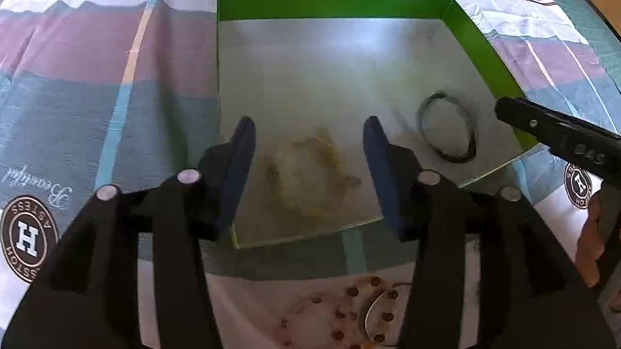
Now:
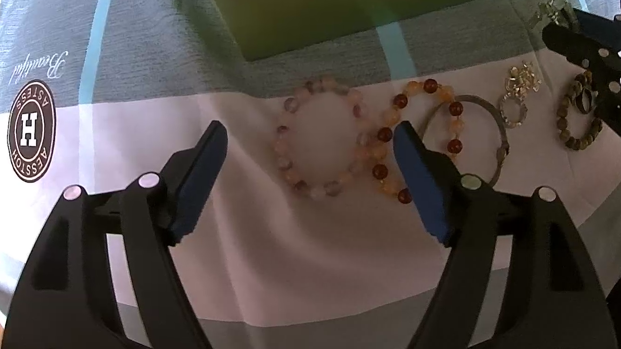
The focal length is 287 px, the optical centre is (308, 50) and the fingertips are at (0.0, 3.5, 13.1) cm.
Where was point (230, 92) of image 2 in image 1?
[232, 277]
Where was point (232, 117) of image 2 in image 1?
[234, 295]
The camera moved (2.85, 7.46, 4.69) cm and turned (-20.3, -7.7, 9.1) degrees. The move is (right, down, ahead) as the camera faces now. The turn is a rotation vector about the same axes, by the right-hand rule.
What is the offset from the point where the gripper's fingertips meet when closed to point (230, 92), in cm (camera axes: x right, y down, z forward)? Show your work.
In image 1: (232, 277)
Lens distortion: too large to triangulate
Depth ≈ 13.7 cm
Right of the camera ≈ -3.9 cm
Down from the camera ≈ 2.0 cm
From the fingertips = (right, down, depth) - fingertips = (-3.9, 2.0, 13.7) - (0.0, 3.5, 13.1) = (-3.9, -1.5, 0.6) cm
If I closed now, would that point be between the fingertips? maybe
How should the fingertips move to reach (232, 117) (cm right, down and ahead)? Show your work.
In image 1: (234, 295)
Lens distortion: too large to triangulate
Depth ≈ 13.3 cm
Right of the camera ≈ -3.7 cm
Down from the camera ≈ 3.2 cm
From the fingertips = (right, down, depth) - fingertips = (-3.7, 3.2, 13.3) - (0.0, 3.5, 13.1) = (-3.7, -0.3, 0.2) cm
If I closed now, would that point be between the fingertips? maybe
